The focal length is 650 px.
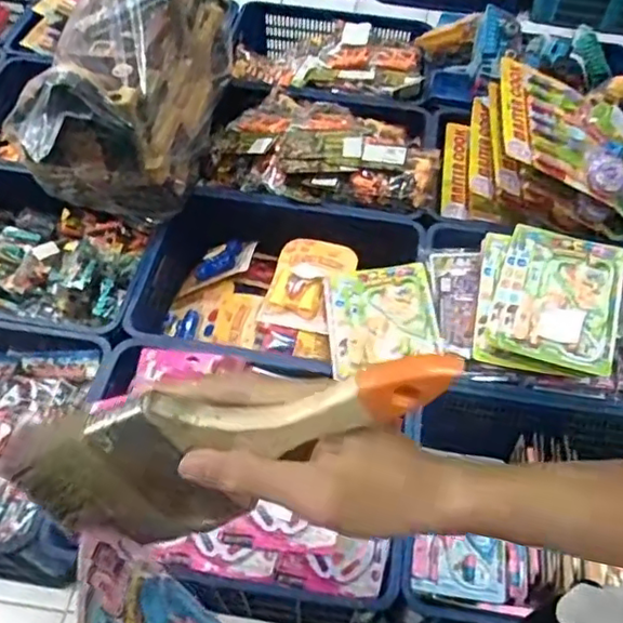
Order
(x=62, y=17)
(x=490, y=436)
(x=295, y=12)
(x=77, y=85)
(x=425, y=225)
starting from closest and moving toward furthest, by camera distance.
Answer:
(x=77, y=85), (x=490, y=436), (x=425, y=225), (x=62, y=17), (x=295, y=12)

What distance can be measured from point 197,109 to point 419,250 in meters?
0.644

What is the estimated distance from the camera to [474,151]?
64.25 inches

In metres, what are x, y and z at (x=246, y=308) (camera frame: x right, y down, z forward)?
(-0.151, -0.008, 1.520)

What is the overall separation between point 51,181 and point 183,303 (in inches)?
16.15

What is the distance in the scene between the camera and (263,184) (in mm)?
1628

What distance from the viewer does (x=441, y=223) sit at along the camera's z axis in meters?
1.557

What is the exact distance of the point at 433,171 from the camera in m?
1.594

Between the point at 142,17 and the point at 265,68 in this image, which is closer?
the point at 142,17

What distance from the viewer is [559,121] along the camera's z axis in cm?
154.3

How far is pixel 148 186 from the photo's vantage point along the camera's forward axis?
4.713ft

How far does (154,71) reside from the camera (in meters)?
1.498

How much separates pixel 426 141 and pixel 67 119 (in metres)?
1.003

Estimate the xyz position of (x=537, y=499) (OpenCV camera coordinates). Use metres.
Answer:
(0.123, 0.102, 0.357)

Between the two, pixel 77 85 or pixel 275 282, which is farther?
pixel 275 282

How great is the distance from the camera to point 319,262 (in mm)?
1574

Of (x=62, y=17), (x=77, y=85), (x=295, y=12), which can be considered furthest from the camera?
(x=295, y=12)

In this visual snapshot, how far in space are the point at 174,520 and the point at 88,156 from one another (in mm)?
1172

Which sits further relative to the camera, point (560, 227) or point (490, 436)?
point (560, 227)

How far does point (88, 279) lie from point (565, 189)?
1.127 m

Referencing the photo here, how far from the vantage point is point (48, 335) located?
56.80 inches

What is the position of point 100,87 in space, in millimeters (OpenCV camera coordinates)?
(-412, -438, 1265)

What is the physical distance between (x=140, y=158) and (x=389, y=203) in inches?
23.68
